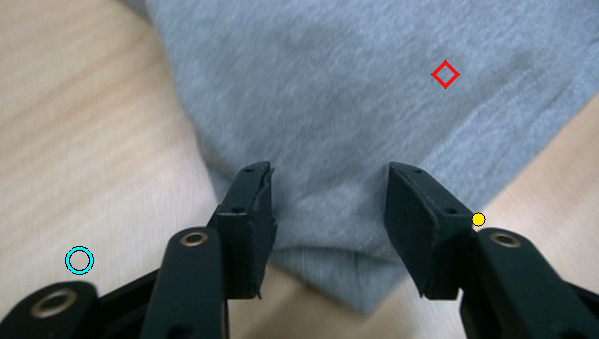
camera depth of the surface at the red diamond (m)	0.11
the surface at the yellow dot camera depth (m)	0.10
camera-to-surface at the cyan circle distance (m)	0.10
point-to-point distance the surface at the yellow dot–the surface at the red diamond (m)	0.05
